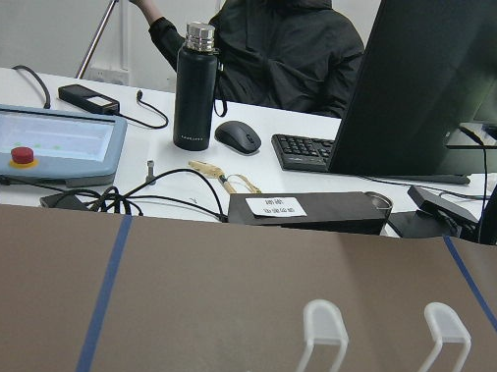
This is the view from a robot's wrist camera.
Scanning the photo from right to left, which object comes up first: the black bottle at (197, 63) or the monitor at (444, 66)? Answer in JSON.
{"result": "the monitor"}
If I stand where the camera is, which way do I move my hand to go from the black bottle at (197, 63) to the monitor, right or left? Answer in JSON.
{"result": "right"}
